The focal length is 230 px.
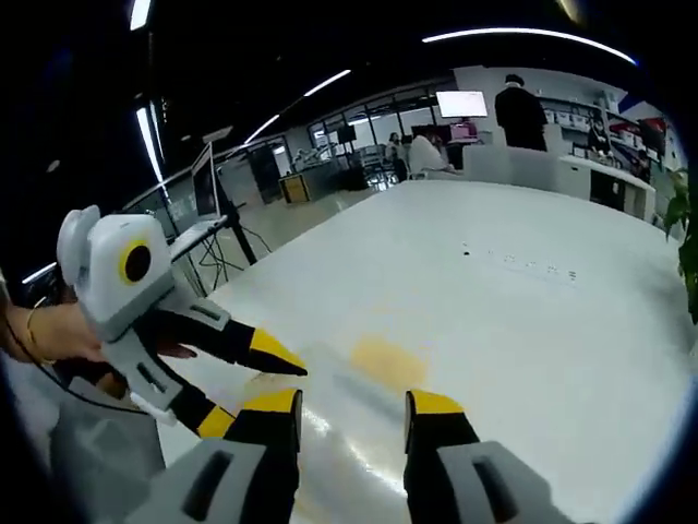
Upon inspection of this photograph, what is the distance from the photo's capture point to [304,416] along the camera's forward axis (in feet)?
0.70

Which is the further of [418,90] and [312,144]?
[312,144]

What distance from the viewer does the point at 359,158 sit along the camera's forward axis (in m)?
4.61

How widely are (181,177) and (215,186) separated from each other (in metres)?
5.43

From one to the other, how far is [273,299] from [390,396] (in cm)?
29.6

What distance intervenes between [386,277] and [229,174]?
616.9 cm

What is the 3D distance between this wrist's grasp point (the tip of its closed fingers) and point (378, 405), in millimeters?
107

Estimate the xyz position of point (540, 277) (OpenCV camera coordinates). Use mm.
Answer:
(292, -3, 267)

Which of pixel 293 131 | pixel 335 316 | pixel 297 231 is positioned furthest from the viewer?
pixel 293 131

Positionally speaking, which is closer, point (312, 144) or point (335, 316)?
point (335, 316)

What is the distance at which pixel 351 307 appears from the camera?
13.54 inches

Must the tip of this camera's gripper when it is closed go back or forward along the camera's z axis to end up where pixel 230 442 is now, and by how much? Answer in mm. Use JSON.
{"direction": "back", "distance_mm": 74}

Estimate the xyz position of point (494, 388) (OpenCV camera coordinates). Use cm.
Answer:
(14.2, 10.7, 17.8)

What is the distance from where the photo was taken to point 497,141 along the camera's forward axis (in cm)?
263.1

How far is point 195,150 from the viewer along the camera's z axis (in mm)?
3887

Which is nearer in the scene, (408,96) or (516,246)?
(516,246)

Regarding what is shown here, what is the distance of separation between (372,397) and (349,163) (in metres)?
5.14

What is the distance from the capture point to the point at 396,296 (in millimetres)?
336

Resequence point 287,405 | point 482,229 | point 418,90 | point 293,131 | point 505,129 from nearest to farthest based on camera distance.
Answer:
point 287,405 < point 482,229 < point 505,129 < point 418,90 < point 293,131

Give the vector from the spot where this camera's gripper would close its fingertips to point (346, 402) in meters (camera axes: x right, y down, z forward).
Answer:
(-0.017, 0.074, 0.091)

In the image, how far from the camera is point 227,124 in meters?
3.74

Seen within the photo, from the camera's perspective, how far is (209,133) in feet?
12.04

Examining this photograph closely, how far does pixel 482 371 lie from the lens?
0.20 m

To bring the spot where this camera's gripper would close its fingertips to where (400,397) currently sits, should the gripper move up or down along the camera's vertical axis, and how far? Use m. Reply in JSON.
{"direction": "down", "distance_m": 0.063}

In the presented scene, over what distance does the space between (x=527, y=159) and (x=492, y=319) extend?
0.80 meters

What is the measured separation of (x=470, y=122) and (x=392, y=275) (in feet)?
9.37

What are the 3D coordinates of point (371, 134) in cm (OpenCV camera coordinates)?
(47.5, -344.1, 466.8)
